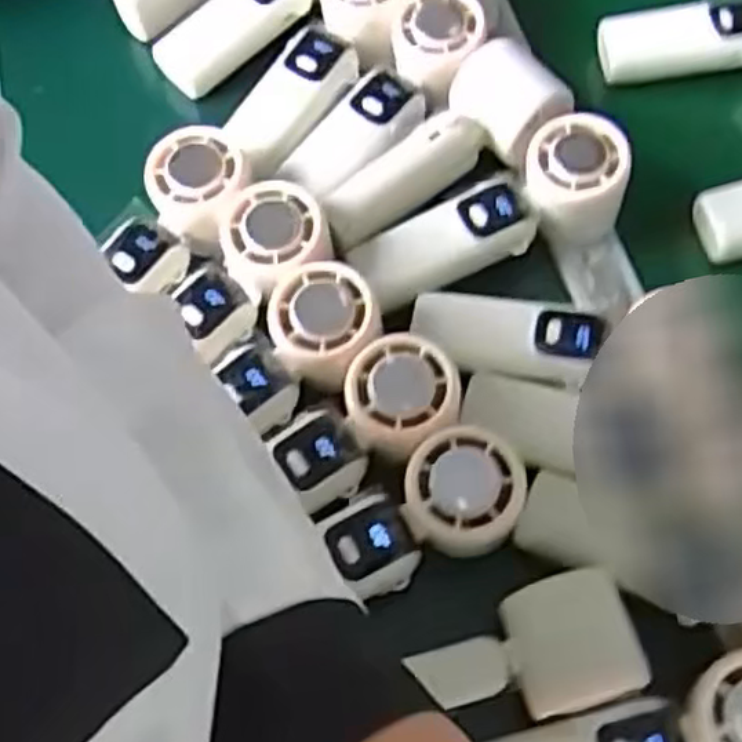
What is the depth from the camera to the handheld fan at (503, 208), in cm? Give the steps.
Opposite edges: (379, 306), (629, 144)
True span across the line of sight ≈ 17.2 cm
Span in the image = √((629 - 379)² + (306 - 144)²) = 298 px
Focal length ≈ 920 px
Distance = focal length · true span / span in the image = 920 · 17.2 / 298 = 53.1 cm
